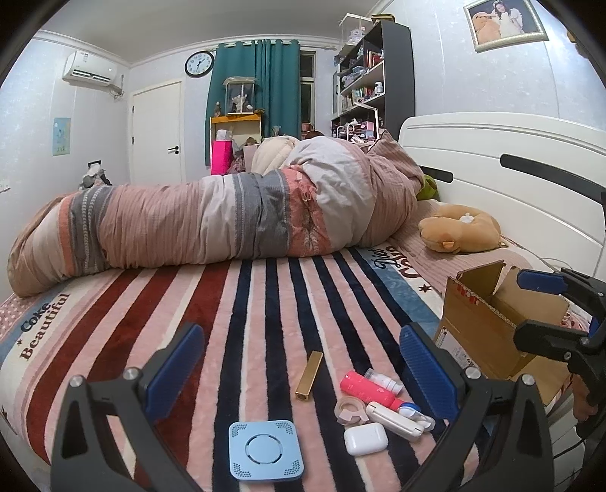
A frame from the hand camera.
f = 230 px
(1) Is the open cardboard box near (x=481, y=333) in front of the gold bar near (x=309, y=374), as seen from the camera?
a: No
b: Yes
Solution: b
(2) I'm wondering how far the spot at (x=265, y=99) is from the white slim case near (x=393, y=415).
a: 1517 millimetres
b: 6187 millimetres
c: 3063 millimetres
Solution: c
(3) Would you say the rolled striped duvet near (x=228, y=219) or the white earbud case near (x=364, y=438) is farther from the camera?
a: the rolled striped duvet
b: the white earbud case
Solution: a
